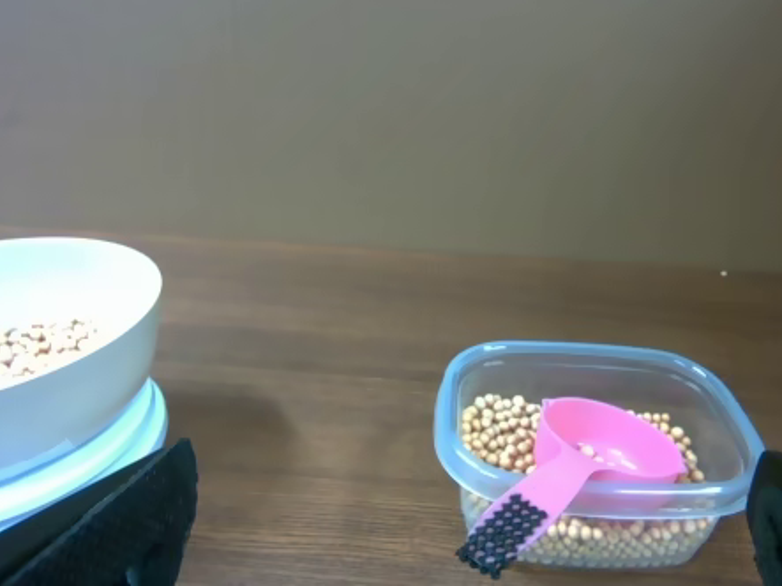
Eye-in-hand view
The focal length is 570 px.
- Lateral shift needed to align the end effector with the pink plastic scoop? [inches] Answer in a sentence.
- The side offset from the fingertips to the pink plastic scoop works out to 2.6 inches right.
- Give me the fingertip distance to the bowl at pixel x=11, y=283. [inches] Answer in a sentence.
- Measured from the fingertips, the bowl at pixel x=11, y=283 is 15.1 inches away.
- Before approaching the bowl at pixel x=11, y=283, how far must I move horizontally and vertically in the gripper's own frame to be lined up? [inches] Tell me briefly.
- Move the gripper 11.3 inches left and 3.3 inches down.
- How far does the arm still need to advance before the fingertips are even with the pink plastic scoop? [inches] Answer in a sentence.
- In the pointing direction, the distance still to close between the jaws and the pink plastic scoop is 7.1 inches.
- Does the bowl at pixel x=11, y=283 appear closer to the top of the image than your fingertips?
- Yes.
